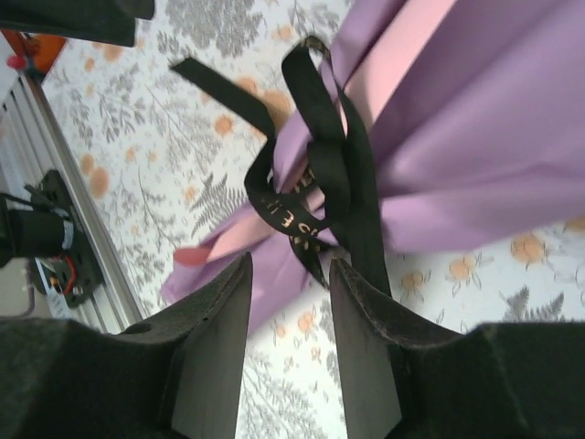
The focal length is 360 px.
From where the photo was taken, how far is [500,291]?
0.239m

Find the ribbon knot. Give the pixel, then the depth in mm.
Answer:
(336, 187), 229 mm

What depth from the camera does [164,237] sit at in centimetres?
39.9

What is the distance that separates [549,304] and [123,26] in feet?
0.933

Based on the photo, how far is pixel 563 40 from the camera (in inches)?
7.80

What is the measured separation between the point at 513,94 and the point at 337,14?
0.175 meters

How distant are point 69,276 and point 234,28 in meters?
0.367

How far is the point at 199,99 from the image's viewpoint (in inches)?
15.30

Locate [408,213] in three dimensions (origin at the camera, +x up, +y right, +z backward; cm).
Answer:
(0.3, 7.0, -22.3)

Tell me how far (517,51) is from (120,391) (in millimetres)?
254

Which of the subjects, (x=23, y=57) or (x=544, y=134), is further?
(x=23, y=57)

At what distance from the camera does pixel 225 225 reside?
0.975 ft

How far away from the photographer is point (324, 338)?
11.72 inches

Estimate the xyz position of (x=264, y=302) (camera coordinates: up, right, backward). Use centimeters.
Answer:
(-6.6, -2.3, -28.0)

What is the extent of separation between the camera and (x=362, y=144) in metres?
0.224

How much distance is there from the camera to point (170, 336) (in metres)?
0.067

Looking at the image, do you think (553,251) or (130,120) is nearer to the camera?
(553,251)

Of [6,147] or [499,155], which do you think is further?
[6,147]
